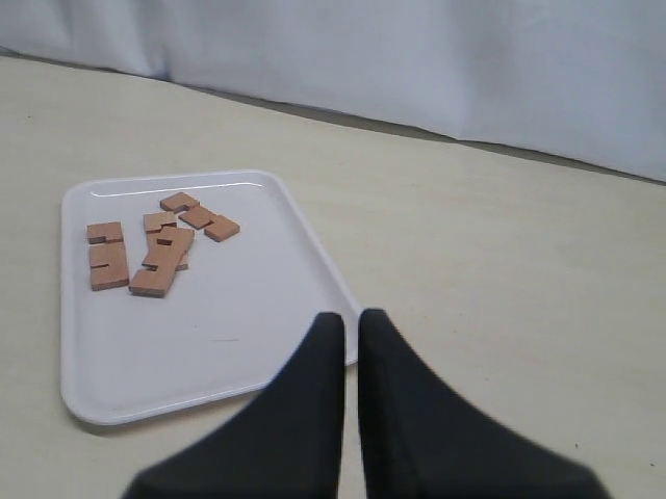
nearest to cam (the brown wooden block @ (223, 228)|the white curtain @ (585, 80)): The brown wooden block.
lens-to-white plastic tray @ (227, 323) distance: 361 mm.
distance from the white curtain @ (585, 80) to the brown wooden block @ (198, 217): 448 mm.
